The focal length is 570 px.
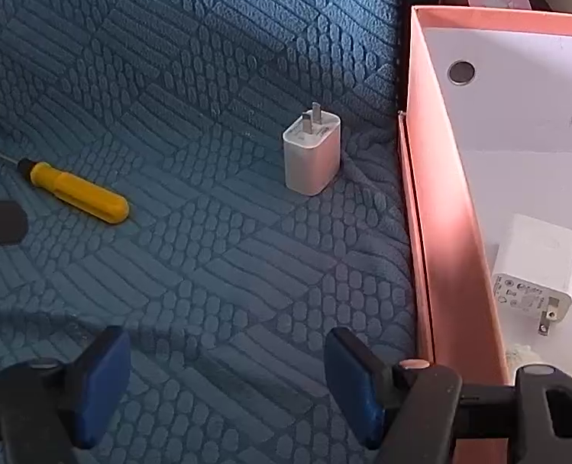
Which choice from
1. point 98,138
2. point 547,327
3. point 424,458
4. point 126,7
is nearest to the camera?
point 424,458

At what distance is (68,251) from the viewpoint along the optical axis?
38.5 cm

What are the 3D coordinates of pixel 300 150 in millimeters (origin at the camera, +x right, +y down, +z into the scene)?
(10, -55, 381)

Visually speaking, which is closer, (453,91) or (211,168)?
(453,91)

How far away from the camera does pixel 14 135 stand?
440 mm

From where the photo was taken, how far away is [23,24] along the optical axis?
37.9cm

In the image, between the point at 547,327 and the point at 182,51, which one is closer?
the point at 547,327

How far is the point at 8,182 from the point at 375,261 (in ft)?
1.003

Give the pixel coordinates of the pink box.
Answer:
(420, 221)

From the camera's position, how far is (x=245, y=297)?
354mm

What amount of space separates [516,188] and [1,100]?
0.412 m

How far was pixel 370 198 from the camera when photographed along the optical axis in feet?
1.338

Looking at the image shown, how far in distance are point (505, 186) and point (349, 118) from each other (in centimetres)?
12.4

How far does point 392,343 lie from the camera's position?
1.058 feet

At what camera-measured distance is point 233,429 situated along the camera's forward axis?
0.953 ft

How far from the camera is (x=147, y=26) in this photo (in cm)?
37.8

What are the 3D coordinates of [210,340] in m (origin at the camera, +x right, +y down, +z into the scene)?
(-0.045, 0.065, 0.332)

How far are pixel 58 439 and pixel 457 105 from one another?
348mm

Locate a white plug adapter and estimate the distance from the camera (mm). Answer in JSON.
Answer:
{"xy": [538, 271], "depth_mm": 310}
